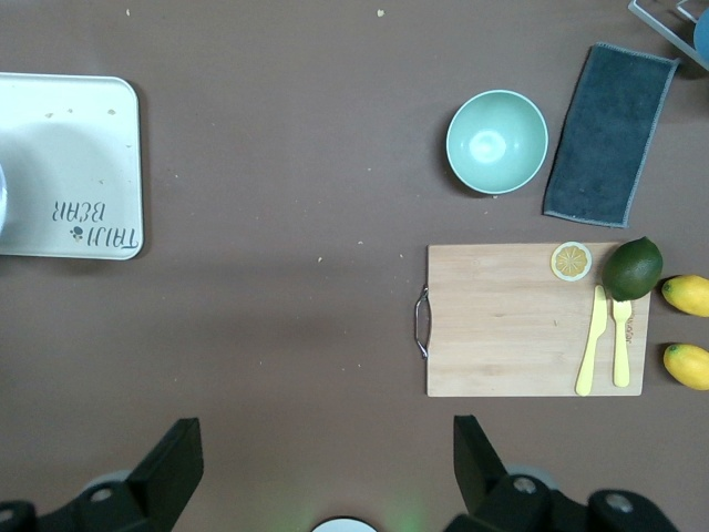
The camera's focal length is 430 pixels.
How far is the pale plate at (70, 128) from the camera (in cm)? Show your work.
Physical size: about 26.9 cm
Opposite edges: (72, 75), (72, 257)
Apparent size = 257 - 75 = 182 px
Depth = focal length * physical size / apparent size = 430 * 26.9 / 182 = 63.6 cm
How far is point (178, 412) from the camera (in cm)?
69.8
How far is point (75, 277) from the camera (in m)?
0.667
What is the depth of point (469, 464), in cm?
12.7
